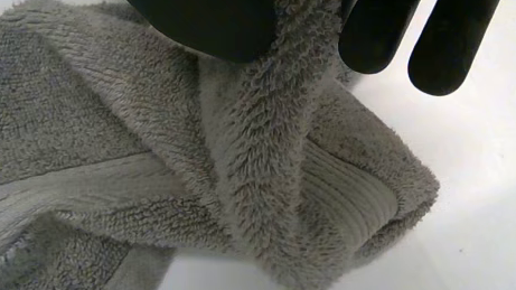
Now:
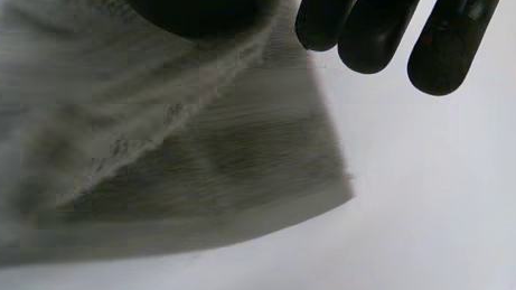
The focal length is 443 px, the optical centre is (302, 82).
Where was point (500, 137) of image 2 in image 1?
out of view
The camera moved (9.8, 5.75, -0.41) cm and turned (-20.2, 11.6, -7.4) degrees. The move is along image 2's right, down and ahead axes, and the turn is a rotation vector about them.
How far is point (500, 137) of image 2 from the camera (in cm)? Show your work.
Same point in image 1: out of view, so can't triangulate
Depth ≈ 50.7 cm
